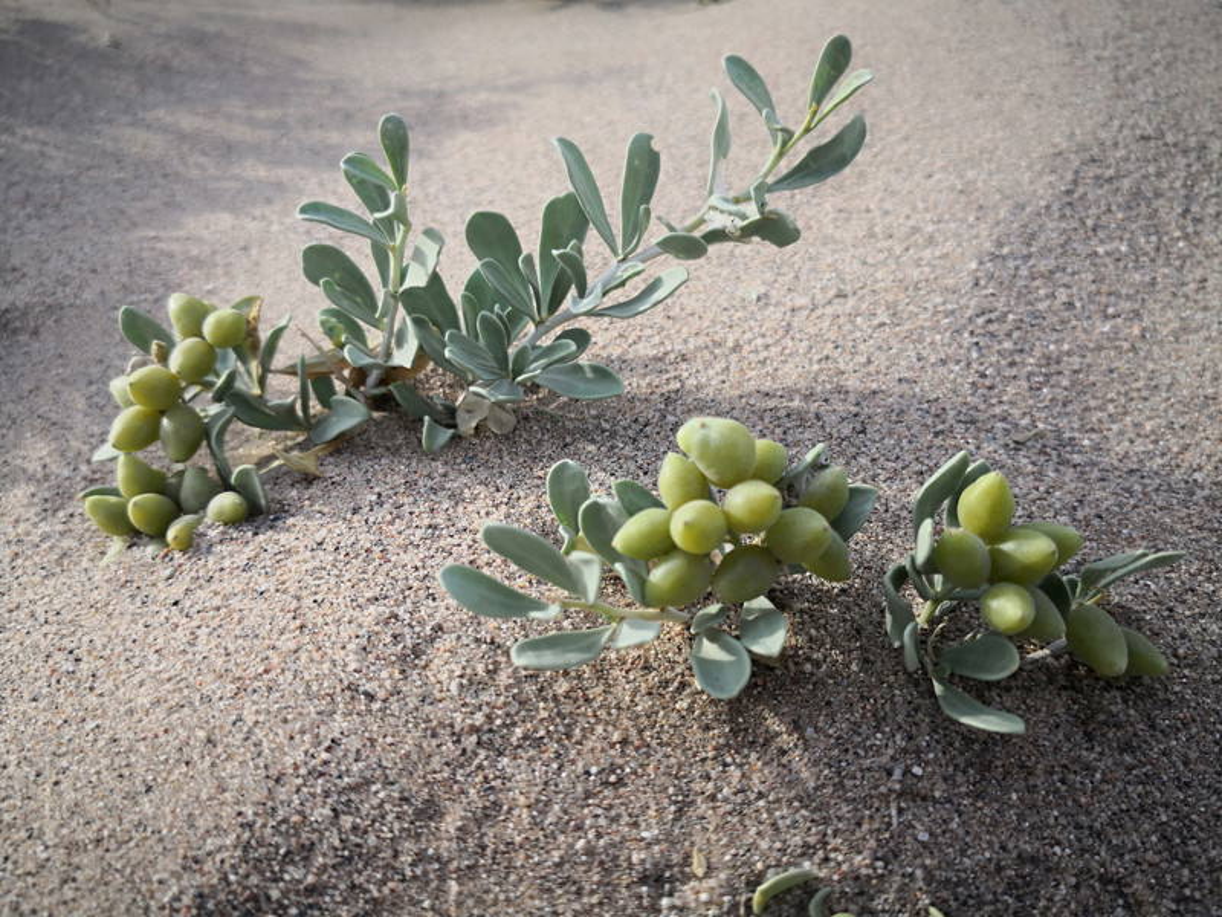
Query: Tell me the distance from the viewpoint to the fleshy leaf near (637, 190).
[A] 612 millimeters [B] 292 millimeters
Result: [B]
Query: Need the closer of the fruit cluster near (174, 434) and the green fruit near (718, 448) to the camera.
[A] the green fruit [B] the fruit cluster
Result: [A]
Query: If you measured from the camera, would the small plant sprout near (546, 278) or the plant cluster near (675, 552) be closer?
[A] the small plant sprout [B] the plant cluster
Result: [B]
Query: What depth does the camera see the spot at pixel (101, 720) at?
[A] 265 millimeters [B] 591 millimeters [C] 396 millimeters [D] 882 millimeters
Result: [A]
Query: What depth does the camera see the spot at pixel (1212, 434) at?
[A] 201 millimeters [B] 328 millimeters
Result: [B]
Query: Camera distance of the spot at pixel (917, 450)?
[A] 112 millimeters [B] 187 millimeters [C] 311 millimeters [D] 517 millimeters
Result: [C]
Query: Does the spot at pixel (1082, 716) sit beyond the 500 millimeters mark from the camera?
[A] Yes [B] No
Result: [B]
